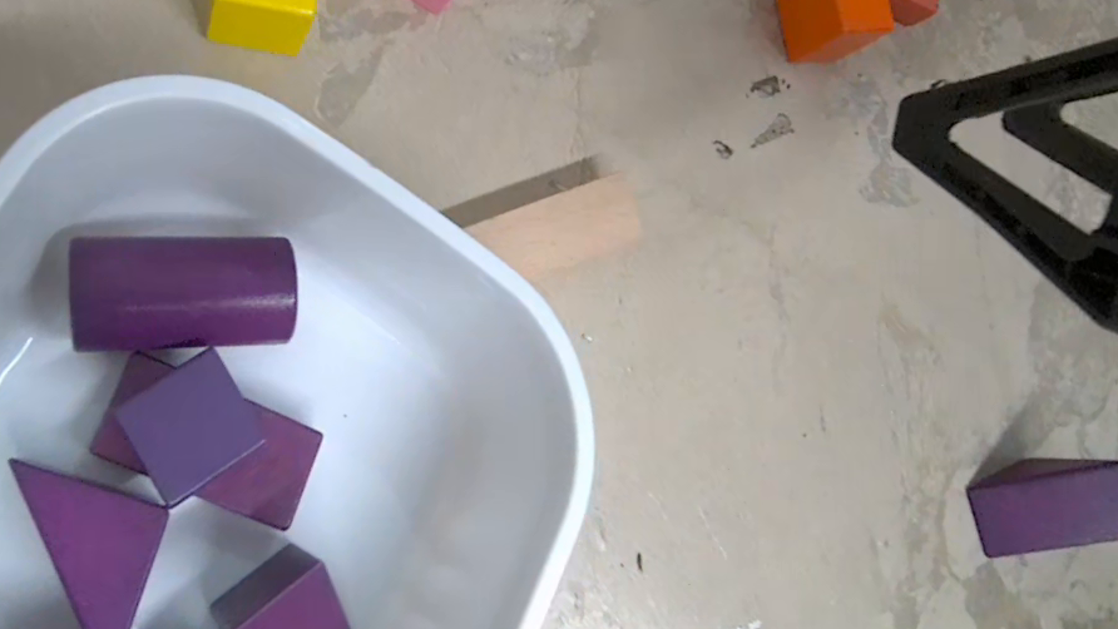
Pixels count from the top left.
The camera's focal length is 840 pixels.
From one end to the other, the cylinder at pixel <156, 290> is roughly 5.8 cm.
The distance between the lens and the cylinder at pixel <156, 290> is 22.2 cm.
